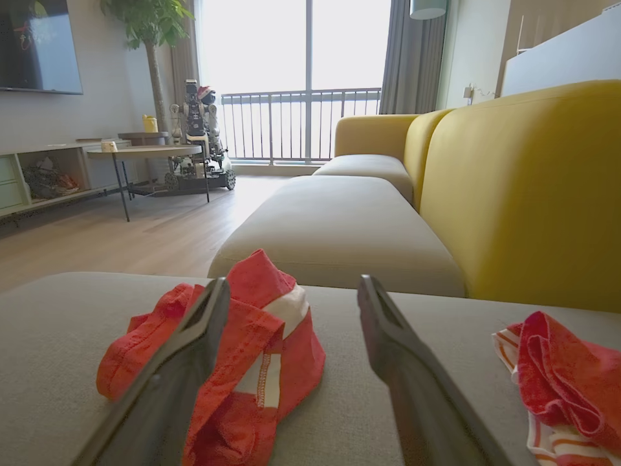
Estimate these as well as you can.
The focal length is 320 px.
Input: What is the depth value of the spot at pixel (107, 219)? (Unit: m)
Output: 2.21 metres.
Input: Along the viewing direction, how far away is the spot at pixel (268, 388)? (Unit: m)
Output: 0.24 metres.
Input: Next: depth of the spot at pixel (134, 125) minus depth of the spot at pixel (87, 189). (Unit: m)
Output: 0.90 metres.
Input: Is the gap between the camera and the spot at pixel (398, 207) smaller than 2.4 metres?
Output: Yes.
Input: Please report the distance between the lens and the spot at pixel (282, 126). (Unit: m)
Output: 4.18 metres.
Input: Give the depth of the spot at pixel (255, 115) relative to the camera. (Unit: m)
Output: 4.19 metres.
